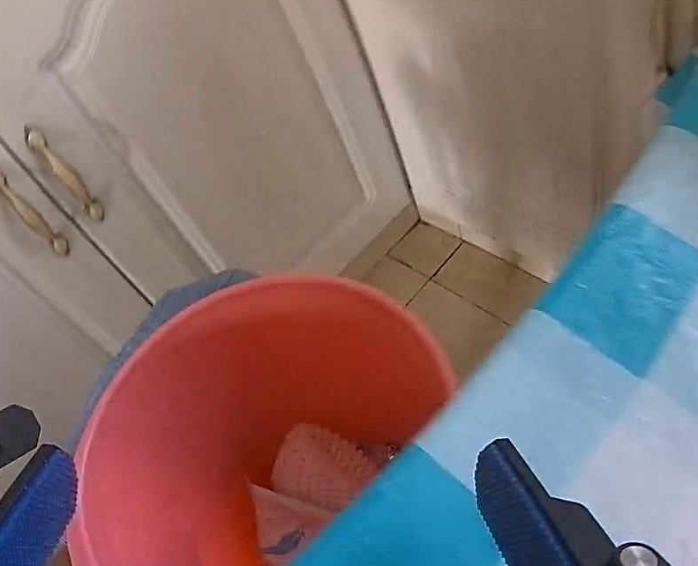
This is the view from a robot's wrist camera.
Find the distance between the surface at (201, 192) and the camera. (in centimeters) 60.2
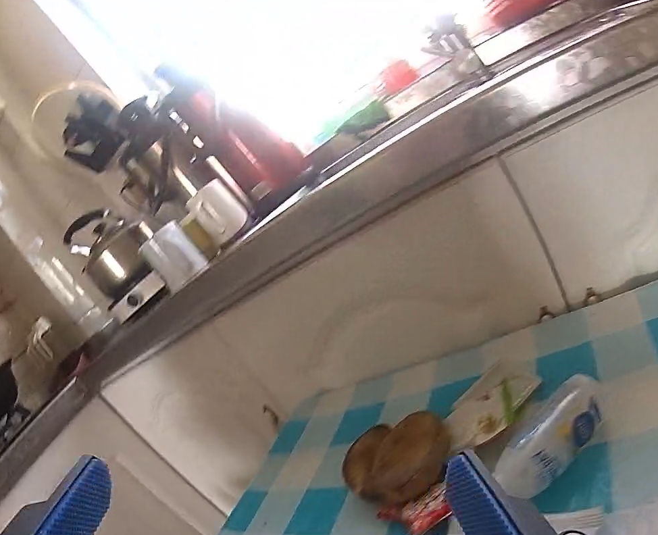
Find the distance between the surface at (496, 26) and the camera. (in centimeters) 67.7
